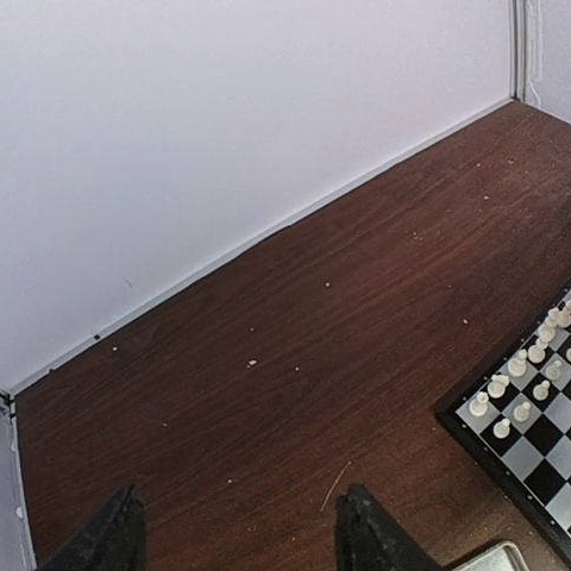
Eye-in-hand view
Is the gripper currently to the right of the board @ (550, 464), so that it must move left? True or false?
False.
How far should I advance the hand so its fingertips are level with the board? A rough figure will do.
5 inches or so.
